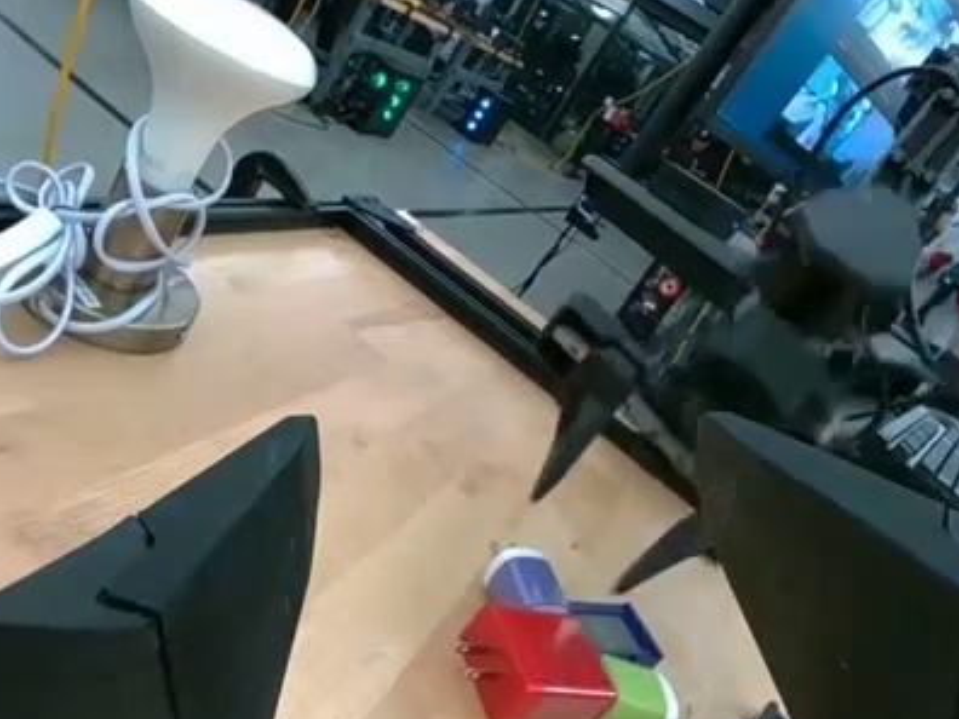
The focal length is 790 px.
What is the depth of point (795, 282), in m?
0.394
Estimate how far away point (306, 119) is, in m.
4.372
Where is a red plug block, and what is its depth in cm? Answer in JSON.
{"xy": [531, 657], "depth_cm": 32.9}
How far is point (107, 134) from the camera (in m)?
2.830
